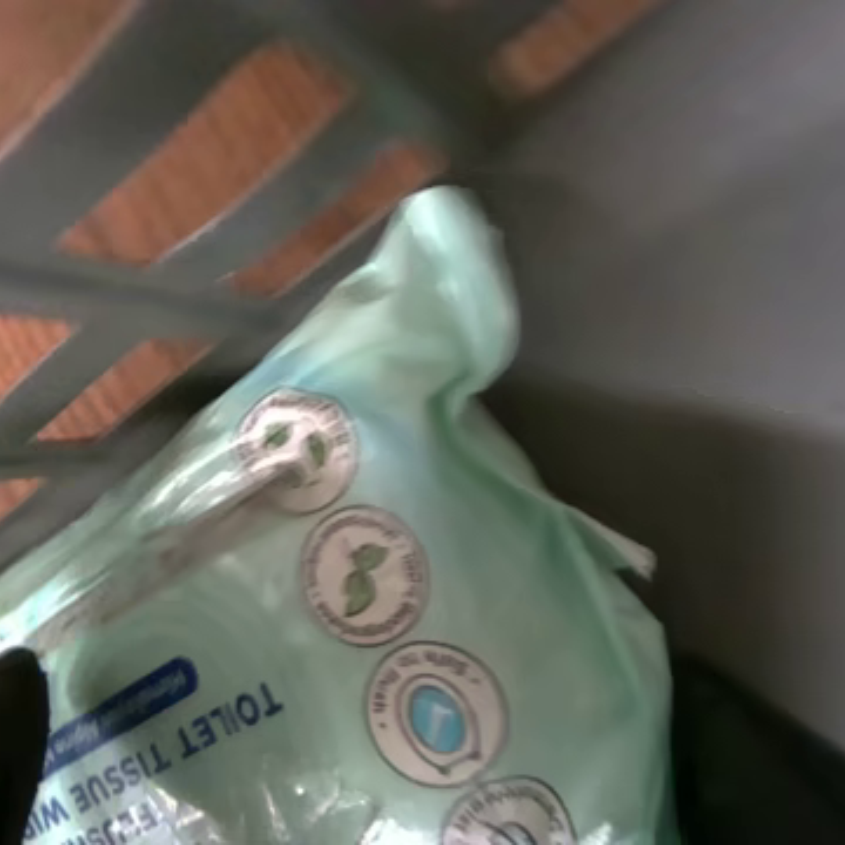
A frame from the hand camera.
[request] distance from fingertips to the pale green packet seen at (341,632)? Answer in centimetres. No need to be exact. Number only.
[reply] 2
